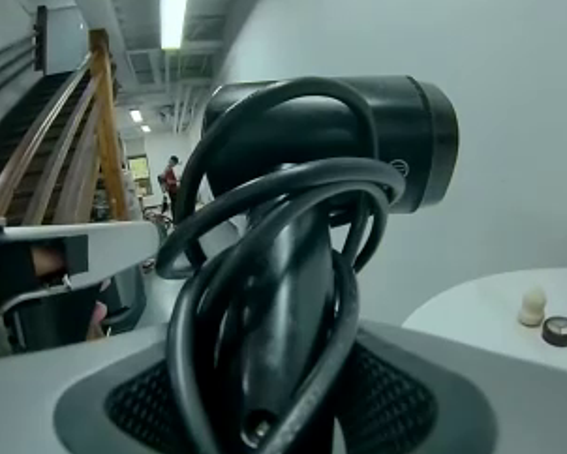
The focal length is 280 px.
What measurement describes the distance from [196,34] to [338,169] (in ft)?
11.640

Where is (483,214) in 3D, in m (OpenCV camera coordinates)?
(0.570, -0.017, 0.723)

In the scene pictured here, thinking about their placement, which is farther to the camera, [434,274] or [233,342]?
[434,274]

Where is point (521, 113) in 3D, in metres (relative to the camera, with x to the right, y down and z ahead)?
(0.587, -0.251, 0.541)

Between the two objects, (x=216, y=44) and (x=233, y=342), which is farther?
(x=216, y=44)

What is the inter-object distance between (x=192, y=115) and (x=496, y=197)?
424.0 cm

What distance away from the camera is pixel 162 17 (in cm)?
177.5

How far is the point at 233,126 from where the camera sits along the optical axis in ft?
0.296

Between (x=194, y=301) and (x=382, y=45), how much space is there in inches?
43.91

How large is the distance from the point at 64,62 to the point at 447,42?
16.423 ft

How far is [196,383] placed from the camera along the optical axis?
0.073 metres

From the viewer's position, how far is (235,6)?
86.57 inches

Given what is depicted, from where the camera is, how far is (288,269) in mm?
94

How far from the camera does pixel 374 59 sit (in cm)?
93.3

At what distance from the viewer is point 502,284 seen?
480mm

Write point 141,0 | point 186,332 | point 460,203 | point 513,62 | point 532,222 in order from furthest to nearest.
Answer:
point 141,0 > point 460,203 > point 532,222 > point 513,62 > point 186,332

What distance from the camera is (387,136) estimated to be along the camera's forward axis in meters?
0.112
